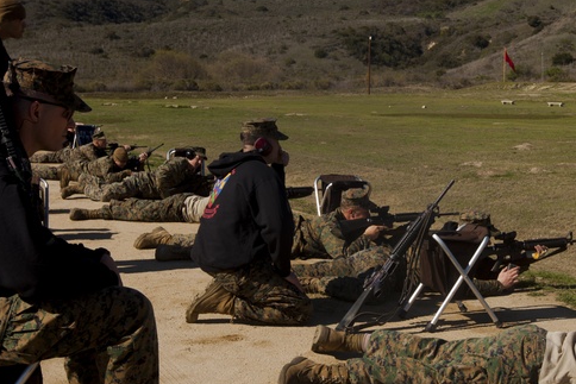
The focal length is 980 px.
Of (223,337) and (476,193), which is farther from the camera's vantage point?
(476,193)

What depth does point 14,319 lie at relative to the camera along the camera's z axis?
4172mm

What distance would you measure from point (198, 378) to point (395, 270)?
211 cm

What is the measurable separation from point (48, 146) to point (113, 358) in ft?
3.40

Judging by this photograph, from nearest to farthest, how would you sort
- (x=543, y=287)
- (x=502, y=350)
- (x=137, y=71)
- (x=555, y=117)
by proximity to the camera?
(x=502, y=350) → (x=543, y=287) → (x=555, y=117) → (x=137, y=71)

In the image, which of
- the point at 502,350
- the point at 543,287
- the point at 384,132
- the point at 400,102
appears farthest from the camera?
the point at 400,102

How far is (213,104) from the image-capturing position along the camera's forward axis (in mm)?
47457

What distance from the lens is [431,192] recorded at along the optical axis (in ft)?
50.4

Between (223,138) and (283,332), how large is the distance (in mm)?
18614

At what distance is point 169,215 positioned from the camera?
41.0 feet

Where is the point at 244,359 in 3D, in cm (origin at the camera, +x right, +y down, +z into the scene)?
(-29, 113, 661)

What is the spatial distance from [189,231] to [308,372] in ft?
20.6

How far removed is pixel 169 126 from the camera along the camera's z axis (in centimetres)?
3049

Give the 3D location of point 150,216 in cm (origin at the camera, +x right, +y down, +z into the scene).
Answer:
(-172, 32, 1254)

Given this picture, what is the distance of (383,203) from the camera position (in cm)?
1453

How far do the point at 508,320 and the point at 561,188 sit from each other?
842 centimetres

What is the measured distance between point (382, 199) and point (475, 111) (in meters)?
26.1

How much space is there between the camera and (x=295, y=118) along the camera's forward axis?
35980 millimetres

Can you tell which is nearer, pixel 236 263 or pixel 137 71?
pixel 236 263

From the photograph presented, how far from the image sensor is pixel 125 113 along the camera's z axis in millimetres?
37975

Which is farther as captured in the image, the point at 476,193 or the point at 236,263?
the point at 476,193

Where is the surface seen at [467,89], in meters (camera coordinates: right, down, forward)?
(12.78, -7.32, 69.37)

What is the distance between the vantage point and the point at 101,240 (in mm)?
11411
